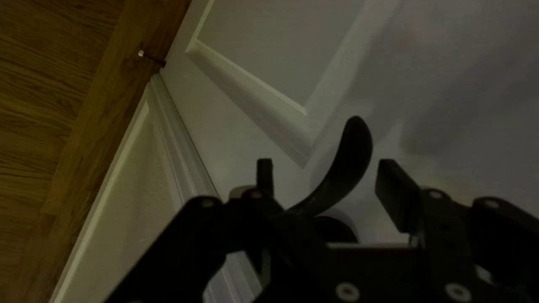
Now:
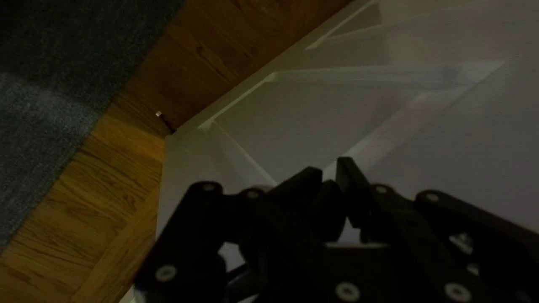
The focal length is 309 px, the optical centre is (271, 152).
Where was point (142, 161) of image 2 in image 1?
[64, 58]
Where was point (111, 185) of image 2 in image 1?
[38, 90]
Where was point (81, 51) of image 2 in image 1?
out of view
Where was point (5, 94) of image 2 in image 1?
out of view
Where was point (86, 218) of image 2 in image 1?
[23, 130]
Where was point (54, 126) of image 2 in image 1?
out of view
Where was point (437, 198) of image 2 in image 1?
on the gripper
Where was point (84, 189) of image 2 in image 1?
[7, 98]
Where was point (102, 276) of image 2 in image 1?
[64, 185]
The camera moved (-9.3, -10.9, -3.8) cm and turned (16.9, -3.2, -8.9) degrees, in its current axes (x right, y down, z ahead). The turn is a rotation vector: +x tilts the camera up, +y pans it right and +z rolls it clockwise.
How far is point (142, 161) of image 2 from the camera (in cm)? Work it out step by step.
Same point in image 1: (64, 58)
Lens distortion: small
Without the rotation = (64, 58) rotated by (-16.9, 3.2, 8.9) degrees = (107, 126)
Shift in x = 107 - 142 = -35 px
Pixels from centre = 107 - 271 = -164 px
Depth = (focal length × move right - pixels from centre × move ahead) / shift = (309 × (-9.3) - (-164) × (-3.8)) / (-35) = (-2873.7 - 623.2) / (-35) = -3496.9 / (-35) = 99.9 cm
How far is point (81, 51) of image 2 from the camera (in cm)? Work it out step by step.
Same point in image 1: out of view, so can't triangulate
Estimated depth ≈ 86.7 cm
